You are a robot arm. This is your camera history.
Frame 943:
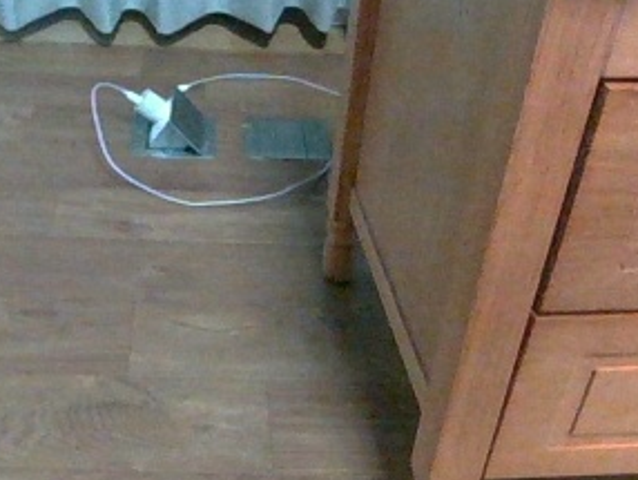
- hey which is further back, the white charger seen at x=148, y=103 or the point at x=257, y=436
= white charger seen at x=148, y=103
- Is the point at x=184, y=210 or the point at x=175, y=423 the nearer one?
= point at x=175, y=423
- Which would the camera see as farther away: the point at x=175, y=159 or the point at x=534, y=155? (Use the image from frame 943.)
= point at x=175, y=159
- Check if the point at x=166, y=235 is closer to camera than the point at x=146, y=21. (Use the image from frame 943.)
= yes
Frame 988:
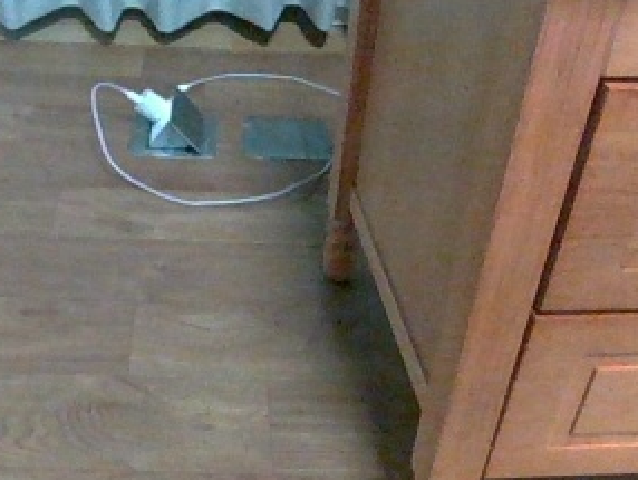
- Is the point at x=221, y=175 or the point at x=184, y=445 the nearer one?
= point at x=184, y=445
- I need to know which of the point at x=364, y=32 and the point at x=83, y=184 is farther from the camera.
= point at x=83, y=184
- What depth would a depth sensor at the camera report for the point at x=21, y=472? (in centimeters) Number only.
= 74.2
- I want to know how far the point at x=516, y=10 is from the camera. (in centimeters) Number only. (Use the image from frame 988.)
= 45.4
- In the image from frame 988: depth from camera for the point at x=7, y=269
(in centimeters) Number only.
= 96.1
